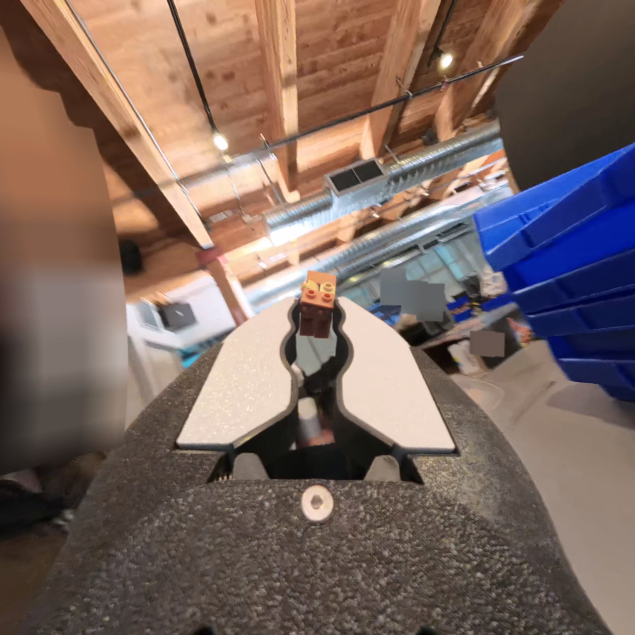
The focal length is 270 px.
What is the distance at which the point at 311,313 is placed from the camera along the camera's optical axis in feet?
0.43

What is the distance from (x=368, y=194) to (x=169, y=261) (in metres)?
2.66

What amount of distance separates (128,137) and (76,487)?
2525 mm

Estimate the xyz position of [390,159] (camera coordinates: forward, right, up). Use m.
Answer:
(3.939, 1.073, 2.335)

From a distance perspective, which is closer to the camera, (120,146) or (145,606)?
(145,606)

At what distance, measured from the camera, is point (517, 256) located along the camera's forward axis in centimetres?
24.6

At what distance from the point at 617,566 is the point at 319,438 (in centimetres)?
17.6

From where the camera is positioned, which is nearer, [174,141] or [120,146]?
[120,146]

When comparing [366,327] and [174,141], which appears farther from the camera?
[174,141]

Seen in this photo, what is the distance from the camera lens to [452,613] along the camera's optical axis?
0.04m

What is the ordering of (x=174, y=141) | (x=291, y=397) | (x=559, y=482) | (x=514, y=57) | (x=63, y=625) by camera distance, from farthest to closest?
(x=514, y=57), (x=174, y=141), (x=559, y=482), (x=291, y=397), (x=63, y=625)

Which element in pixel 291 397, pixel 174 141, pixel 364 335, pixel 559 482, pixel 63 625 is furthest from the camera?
pixel 174 141

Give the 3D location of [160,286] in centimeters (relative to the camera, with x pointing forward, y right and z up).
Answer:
(348.1, -205.5, 40.8)

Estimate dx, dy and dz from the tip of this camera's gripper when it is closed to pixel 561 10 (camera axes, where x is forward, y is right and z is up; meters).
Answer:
(0.369, 0.470, 0.584)

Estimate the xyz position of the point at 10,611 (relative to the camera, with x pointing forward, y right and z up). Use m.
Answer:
(0.138, -0.158, -0.152)

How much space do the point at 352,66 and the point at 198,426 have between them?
3560 mm

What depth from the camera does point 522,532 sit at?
5.0 centimetres

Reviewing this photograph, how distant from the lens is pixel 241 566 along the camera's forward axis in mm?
42

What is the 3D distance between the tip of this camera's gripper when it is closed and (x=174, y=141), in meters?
3.11

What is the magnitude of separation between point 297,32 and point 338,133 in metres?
1.21

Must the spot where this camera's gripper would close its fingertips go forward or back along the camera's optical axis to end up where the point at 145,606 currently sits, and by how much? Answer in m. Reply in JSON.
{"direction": "back", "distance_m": 0.106}

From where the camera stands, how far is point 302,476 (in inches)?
5.65

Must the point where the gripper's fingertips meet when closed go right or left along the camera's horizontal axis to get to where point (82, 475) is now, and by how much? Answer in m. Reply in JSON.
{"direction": "left", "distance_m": 0.204}

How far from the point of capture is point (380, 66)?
106.92 inches

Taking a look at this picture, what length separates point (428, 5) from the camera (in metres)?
2.05

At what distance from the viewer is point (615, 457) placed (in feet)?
0.62

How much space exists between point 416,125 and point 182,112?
10.422ft
